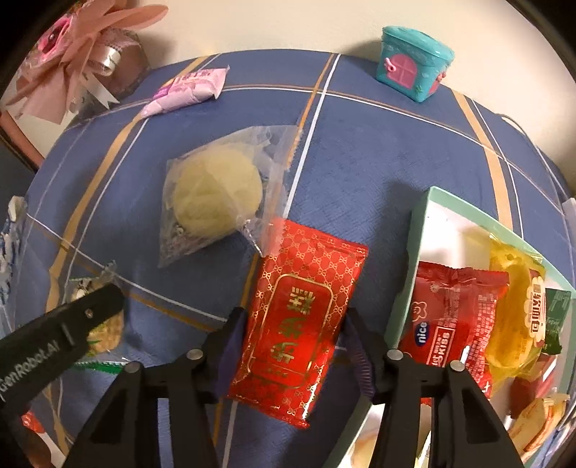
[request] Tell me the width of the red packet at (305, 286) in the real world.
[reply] Somewhere near 4.7 centimetres.
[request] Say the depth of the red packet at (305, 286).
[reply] About 11.4 centimetres from the camera.
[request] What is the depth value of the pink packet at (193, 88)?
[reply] It's roughly 16.5 centimetres from the lens.
